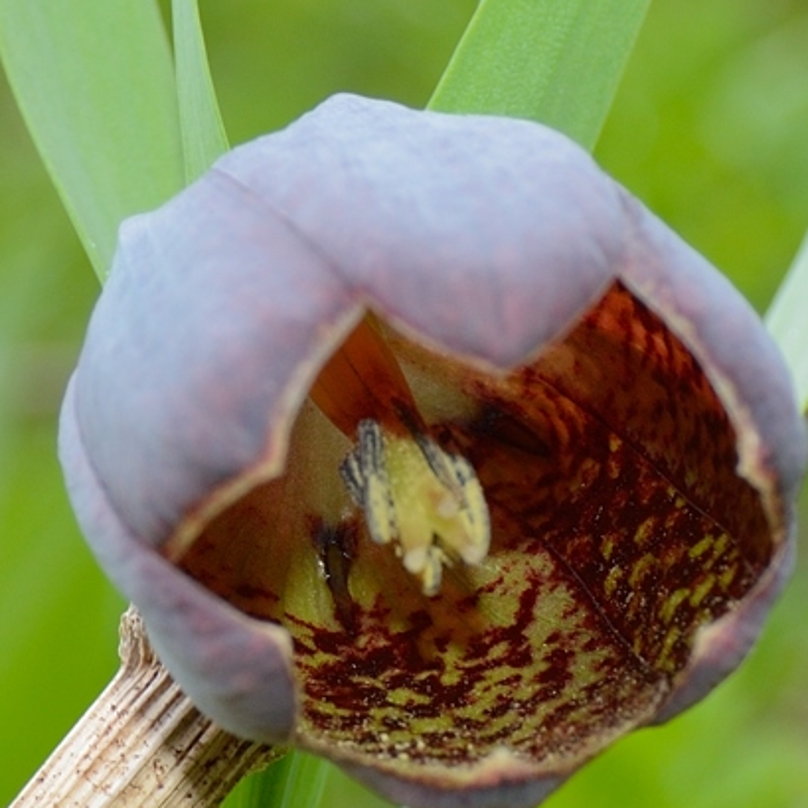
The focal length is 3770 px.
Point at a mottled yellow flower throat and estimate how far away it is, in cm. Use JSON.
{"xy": [490, 540], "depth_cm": 14.5}
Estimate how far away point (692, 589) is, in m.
0.14
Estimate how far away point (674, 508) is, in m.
0.14
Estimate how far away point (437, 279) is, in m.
0.13
